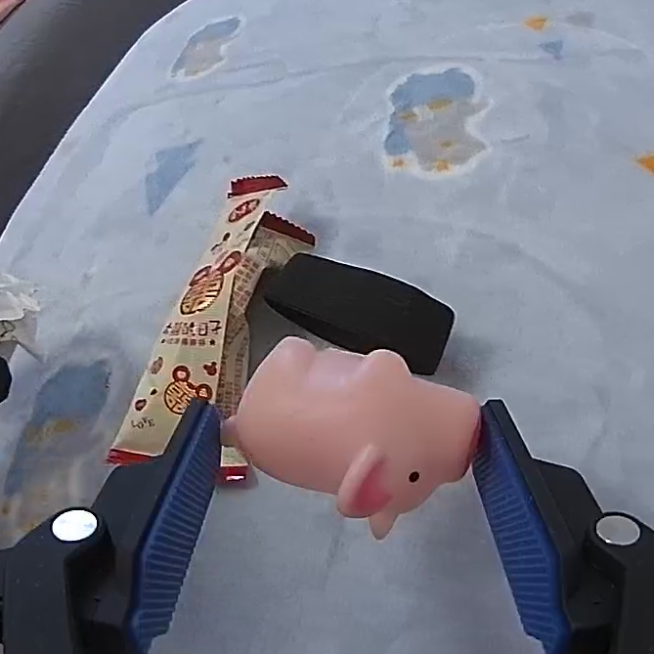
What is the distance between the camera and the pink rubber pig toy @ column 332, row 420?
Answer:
102 mm.
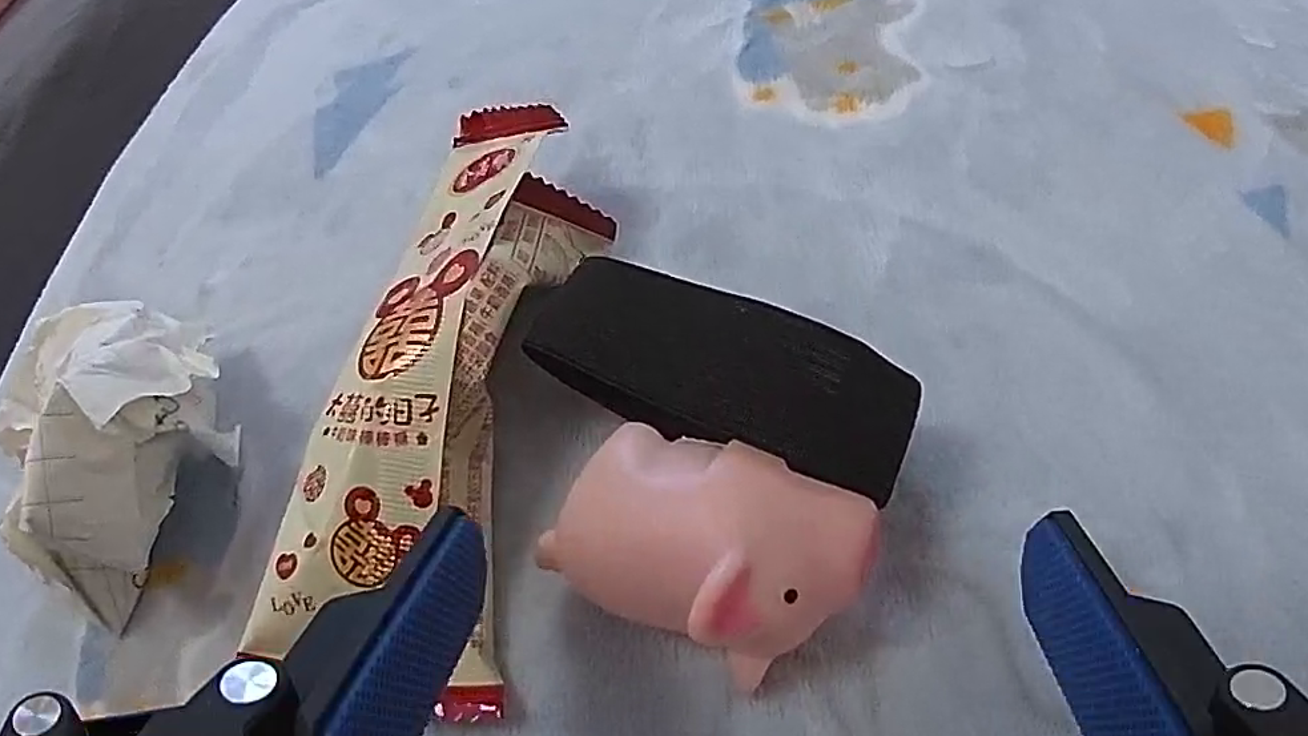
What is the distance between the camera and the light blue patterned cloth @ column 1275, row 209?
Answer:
160 mm.
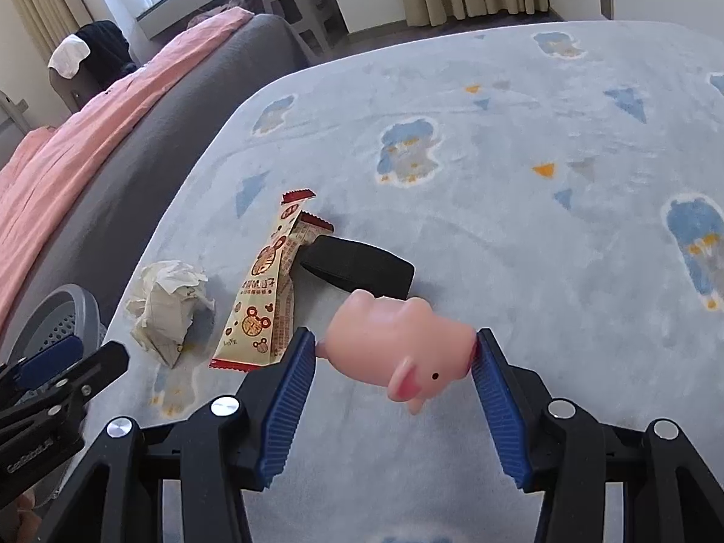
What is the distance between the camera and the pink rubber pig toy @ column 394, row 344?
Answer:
102 mm.
